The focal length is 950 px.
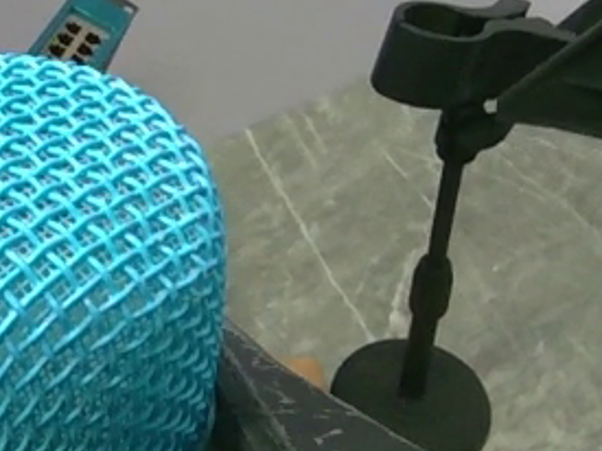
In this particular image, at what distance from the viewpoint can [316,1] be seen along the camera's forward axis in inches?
36.62

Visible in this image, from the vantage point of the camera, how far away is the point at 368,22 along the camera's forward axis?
99.4cm

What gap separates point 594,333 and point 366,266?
175 mm

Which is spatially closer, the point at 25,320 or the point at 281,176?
the point at 25,320

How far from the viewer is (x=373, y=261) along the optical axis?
0.839m

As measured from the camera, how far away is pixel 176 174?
0.090m

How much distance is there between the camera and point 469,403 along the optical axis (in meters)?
0.724

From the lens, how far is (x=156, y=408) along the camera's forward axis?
0.293 ft

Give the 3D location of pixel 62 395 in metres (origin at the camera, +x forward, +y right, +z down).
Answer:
(0.081, -0.021, 0.015)

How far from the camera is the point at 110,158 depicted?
0.281 feet

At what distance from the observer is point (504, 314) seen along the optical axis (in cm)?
80.5

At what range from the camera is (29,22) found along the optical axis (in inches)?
29.35

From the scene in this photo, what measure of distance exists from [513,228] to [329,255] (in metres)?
0.159

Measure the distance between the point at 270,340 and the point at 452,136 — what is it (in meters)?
0.290

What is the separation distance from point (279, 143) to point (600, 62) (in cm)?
51.6

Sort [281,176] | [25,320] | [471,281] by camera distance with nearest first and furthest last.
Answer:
1. [25,320]
2. [471,281]
3. [281,176]

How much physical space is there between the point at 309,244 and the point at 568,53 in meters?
0.416

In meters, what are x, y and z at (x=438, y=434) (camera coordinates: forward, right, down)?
(0.700, 0.089, 0.144)

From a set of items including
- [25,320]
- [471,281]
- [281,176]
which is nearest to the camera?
[25,320]

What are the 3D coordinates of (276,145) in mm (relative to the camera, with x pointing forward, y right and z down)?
(949, -26, -78)

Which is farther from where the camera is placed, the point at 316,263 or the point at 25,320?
the point at 316,263

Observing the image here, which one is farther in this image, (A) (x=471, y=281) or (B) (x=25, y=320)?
(A) (x=471, y=281)

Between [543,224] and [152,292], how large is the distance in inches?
32.49
